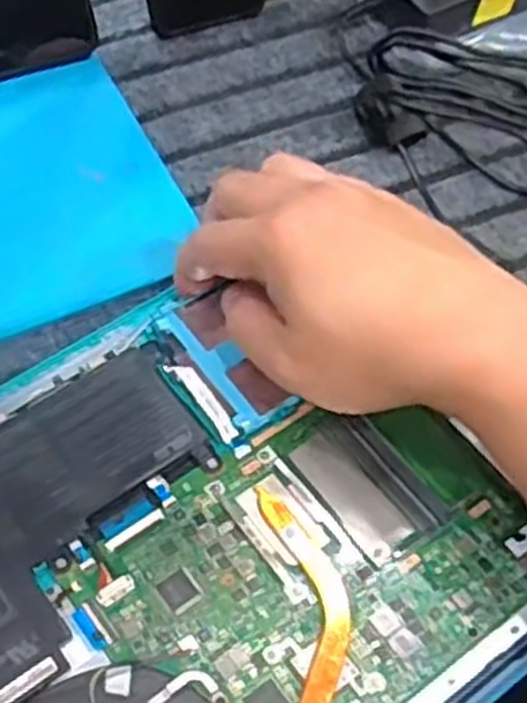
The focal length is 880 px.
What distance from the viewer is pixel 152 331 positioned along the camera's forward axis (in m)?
0.427

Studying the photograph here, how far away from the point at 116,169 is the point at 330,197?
0.174 metres

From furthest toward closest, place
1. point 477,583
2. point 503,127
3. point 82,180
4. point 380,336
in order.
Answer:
point 503,127
point 82,180
point 477,583
point 380,336

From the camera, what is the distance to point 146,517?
0.380 m

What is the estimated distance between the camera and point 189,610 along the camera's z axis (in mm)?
361

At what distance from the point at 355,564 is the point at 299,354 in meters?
0.096

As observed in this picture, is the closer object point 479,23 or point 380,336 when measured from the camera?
point 380,336

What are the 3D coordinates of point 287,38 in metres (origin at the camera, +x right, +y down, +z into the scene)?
(0.013, -0.196, 0.574)

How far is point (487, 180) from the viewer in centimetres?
52.2

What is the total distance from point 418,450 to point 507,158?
209mm

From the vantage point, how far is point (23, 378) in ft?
1.374

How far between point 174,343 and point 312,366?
91 mm

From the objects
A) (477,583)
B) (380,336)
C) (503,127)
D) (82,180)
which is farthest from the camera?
(503,127)

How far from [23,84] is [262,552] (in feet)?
1.050

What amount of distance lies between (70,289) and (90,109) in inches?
4.88

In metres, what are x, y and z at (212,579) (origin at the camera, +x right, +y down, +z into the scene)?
(-0.022, 0.097, 0.369)

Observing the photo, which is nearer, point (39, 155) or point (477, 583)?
point (477, 583)

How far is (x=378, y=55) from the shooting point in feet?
1.799

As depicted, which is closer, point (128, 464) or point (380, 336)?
point (380, 336)

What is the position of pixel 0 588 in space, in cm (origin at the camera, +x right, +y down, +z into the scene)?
(-11.0, 9.9, 35.2)

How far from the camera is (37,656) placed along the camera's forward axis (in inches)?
13.38

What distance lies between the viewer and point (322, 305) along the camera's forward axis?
354 millimetres

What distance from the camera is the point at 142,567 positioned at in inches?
14.51
